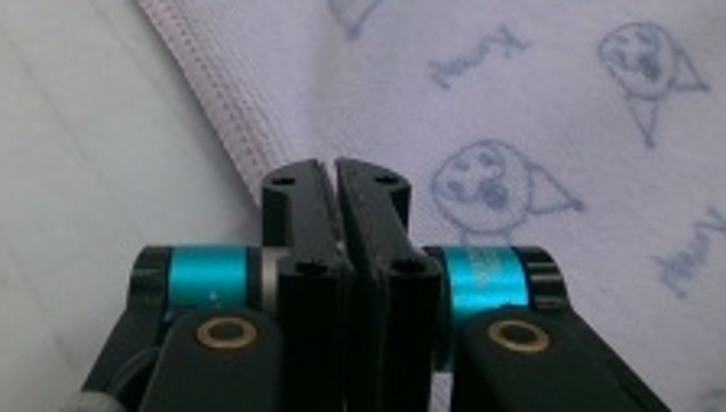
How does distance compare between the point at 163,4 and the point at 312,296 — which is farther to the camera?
the point at 163,4

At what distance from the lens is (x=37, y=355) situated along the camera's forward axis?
105mm

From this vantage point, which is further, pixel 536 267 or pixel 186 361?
pixel 536 267

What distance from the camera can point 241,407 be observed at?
6.0 cm

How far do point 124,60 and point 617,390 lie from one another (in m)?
0.112

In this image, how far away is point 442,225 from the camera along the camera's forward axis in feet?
0.414

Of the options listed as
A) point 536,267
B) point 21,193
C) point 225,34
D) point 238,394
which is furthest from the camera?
point 225,34

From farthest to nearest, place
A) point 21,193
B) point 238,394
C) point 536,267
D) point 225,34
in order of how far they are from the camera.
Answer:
point 225,34
point 21,193
point 536,267
point 238,394

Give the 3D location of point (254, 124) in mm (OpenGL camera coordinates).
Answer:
(-19, 14, -123)

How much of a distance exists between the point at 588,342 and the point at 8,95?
0.110 m

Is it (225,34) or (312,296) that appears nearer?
(312,296)

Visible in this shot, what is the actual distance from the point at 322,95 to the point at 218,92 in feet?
0.068

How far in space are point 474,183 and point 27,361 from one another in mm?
83

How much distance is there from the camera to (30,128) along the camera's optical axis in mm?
125

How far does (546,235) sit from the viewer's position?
0.131 m

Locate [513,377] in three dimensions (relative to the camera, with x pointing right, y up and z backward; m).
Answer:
(0.014, -0.016, -0.069)

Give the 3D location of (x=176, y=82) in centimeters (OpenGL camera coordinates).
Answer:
(-3.8, 2.5, -13.8)

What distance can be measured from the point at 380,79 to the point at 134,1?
5.7cm

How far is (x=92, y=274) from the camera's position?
114 mm

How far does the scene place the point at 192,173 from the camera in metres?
0.129

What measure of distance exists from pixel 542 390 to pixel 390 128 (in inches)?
3.05

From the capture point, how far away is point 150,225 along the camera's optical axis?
12.2 cm

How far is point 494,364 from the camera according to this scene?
70 millimetres
